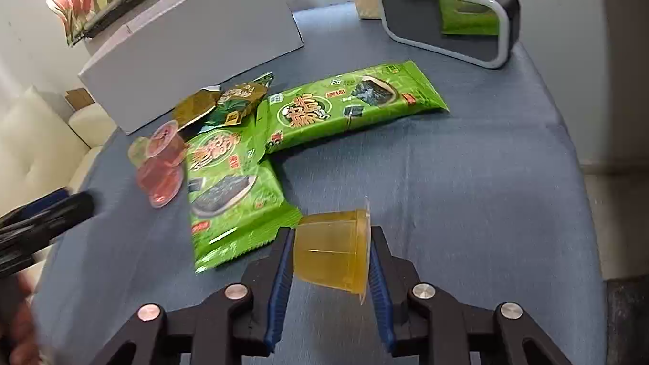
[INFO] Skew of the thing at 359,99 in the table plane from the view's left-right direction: 10°
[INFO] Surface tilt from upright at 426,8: 3°
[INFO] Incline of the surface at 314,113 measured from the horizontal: 9°
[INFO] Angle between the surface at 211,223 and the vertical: 85°
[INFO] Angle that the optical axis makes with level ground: 51°
